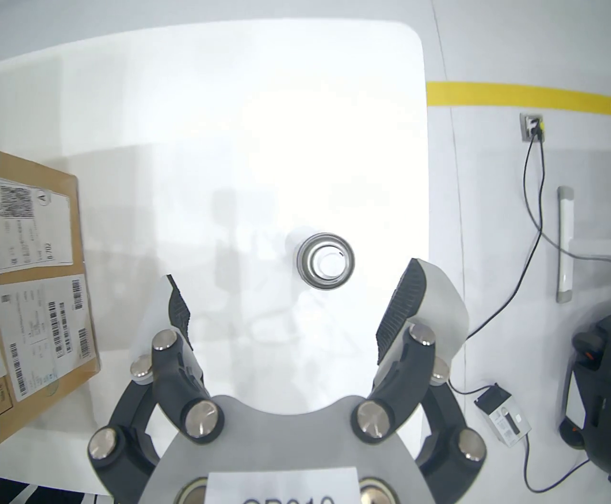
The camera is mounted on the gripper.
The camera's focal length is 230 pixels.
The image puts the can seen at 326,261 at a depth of 15.6 centimetres.
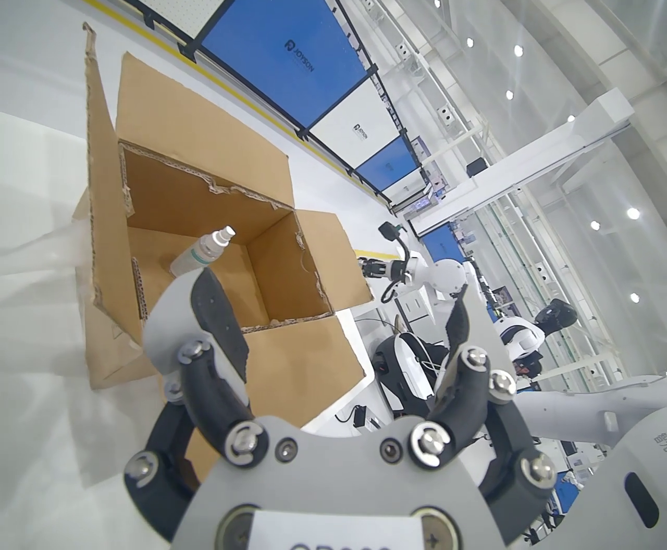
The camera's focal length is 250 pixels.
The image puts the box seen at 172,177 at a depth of 31.9 centimetres.
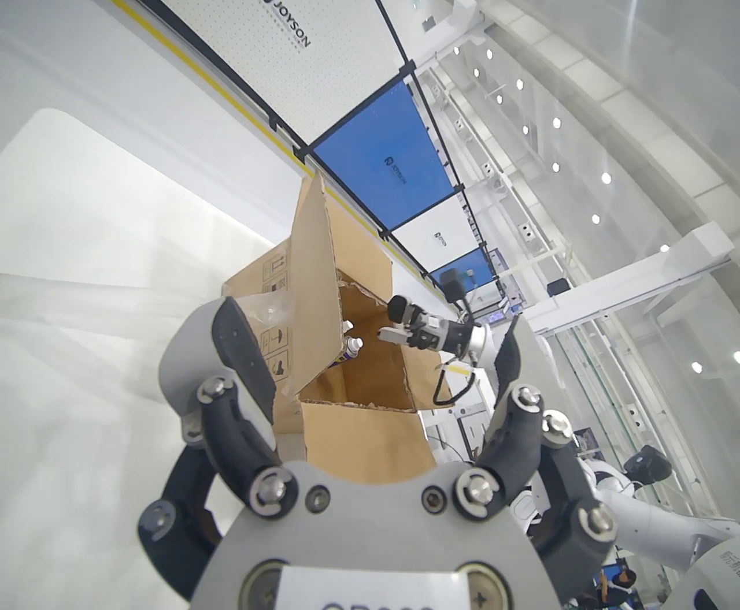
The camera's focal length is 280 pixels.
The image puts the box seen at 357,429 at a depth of 34.3 centimetres.
